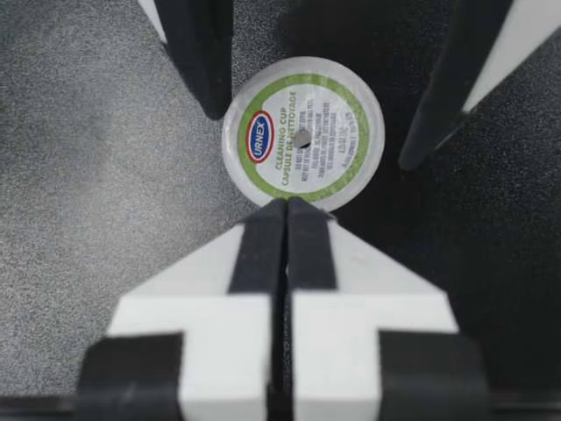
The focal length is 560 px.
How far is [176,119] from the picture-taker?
220mm

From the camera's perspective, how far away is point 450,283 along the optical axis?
19.5 centimetres

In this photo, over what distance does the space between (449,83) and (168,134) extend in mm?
124

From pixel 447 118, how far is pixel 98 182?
0.14 m

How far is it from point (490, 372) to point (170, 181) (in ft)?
0.44

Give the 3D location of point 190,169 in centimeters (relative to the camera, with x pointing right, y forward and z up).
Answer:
(-3.4, 21.6, 1.9)

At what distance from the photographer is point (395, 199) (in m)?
0.20

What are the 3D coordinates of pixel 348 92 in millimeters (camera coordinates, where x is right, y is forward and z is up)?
(22, 173, 39)

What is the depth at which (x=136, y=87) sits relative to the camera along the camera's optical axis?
0.23 meters

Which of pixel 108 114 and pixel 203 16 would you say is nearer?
pixel 203 16

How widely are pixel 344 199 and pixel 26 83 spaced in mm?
149

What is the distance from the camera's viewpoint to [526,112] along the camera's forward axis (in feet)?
0.66

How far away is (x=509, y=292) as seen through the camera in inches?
7.55

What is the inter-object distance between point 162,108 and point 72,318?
3.49 inches

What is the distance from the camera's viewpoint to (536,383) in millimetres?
186

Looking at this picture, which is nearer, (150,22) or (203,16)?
(203,16)

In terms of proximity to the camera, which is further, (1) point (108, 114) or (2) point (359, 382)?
(1) point (108, 114)

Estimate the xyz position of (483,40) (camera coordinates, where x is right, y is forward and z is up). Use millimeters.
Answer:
(42, 113, 36)

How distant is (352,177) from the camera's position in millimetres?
168

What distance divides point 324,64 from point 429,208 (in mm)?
65

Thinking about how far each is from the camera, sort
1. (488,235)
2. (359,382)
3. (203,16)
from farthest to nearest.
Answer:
(488,235), (203,16), (359,382)

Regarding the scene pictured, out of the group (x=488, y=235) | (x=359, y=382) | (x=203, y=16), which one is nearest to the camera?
(x=359, y=382)

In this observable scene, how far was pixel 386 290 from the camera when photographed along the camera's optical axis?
0.07 m
